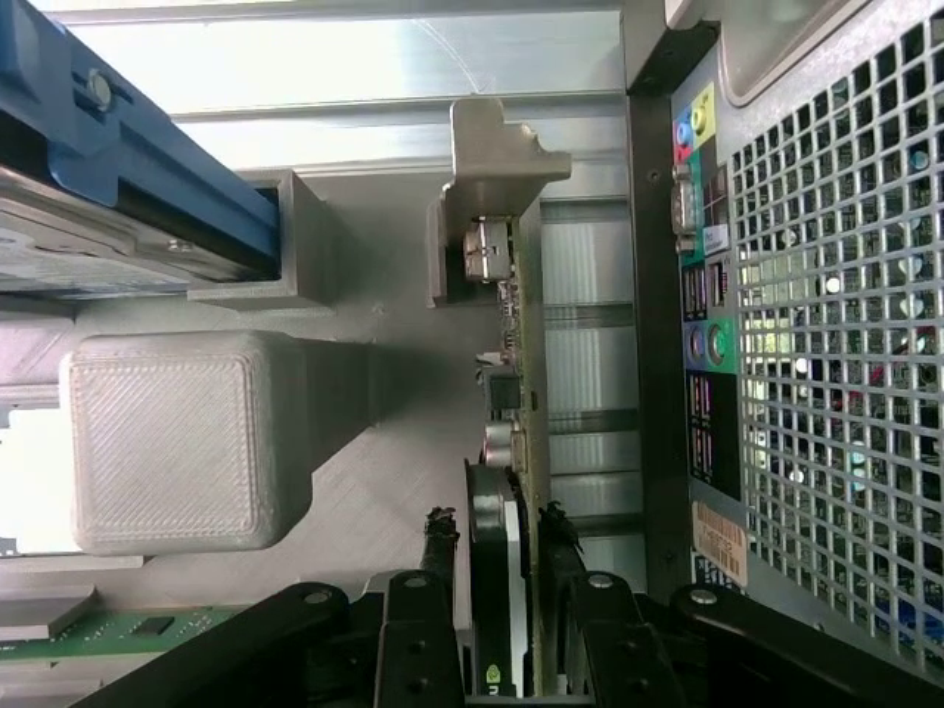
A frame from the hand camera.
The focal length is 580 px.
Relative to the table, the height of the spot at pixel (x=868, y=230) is 104 mm.
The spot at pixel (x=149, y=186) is 107 mm above the table.
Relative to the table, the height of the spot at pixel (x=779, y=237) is 72 mm.
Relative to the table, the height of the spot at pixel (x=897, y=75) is 114 mm.
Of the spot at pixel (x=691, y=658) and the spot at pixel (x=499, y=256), the spot at pixel (x=499, y=256) is lower.
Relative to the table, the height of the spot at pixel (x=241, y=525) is 139 mm.
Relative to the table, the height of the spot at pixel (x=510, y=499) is 70 mm.
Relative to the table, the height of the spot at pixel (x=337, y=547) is 0 mm.
